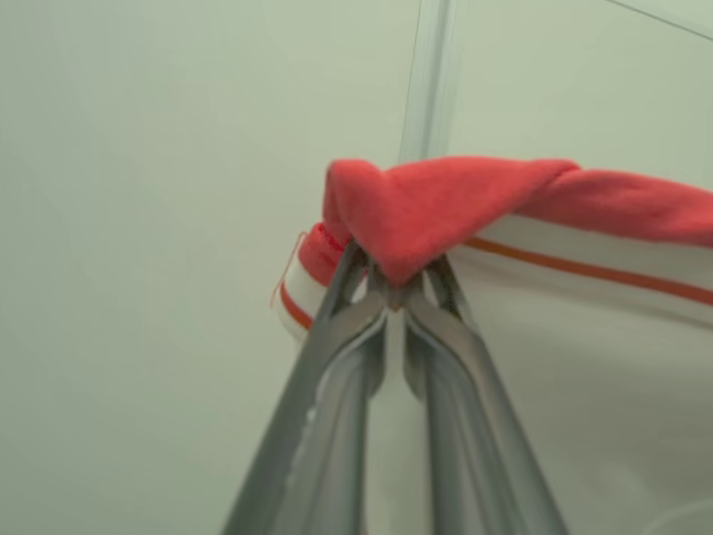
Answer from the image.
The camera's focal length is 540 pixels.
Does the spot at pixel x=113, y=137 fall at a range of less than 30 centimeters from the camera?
No.

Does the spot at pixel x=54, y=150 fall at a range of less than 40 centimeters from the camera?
No.

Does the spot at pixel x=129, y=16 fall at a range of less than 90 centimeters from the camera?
Yes.

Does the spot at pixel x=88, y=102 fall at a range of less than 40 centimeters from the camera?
No.

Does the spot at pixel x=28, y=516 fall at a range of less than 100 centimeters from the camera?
Yes.

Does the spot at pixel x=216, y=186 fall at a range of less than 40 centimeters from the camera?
No.

